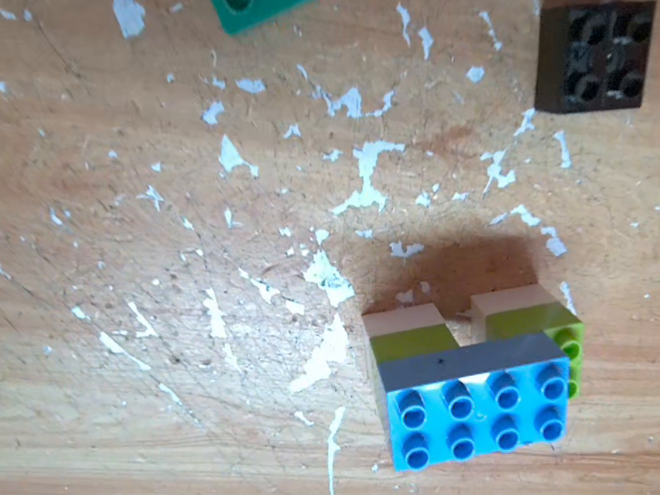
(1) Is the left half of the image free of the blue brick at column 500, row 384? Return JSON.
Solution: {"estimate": "yes"}
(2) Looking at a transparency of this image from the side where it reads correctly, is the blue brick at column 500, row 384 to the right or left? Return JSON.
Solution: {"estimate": "right"}
